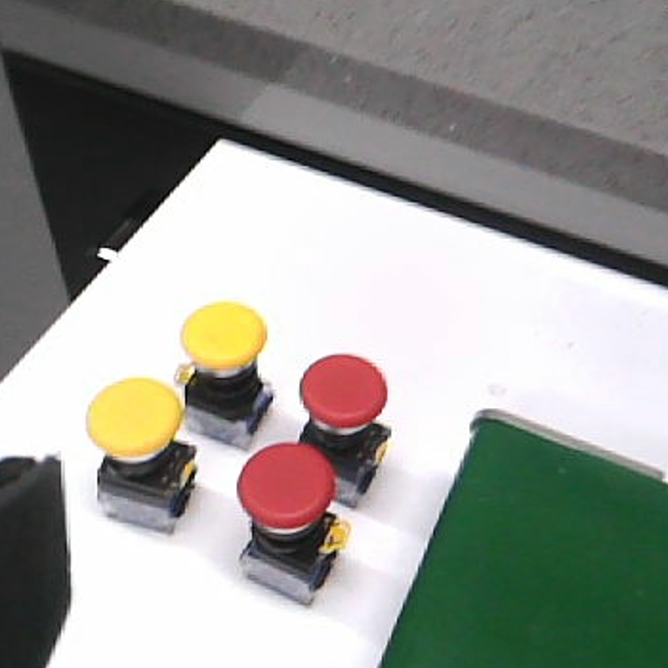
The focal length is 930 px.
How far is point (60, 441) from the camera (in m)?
0.451
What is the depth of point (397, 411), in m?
0.478
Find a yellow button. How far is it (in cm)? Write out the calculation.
Location: (134, 415)
Edge pixels: (88, 418), (180, 418)
Size in pixels = 180 - 88 = 92 px
True size ~ 3.6 cm
Depth = focal length * true size / size in pixels = 930 * 3.6 / 92 = 36.4 cm
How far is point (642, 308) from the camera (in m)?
0.540
